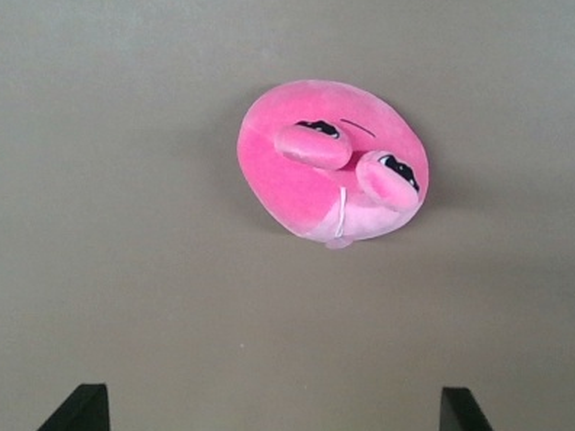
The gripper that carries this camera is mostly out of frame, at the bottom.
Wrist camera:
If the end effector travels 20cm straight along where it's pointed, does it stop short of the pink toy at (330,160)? yep
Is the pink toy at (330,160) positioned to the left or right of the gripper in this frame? right
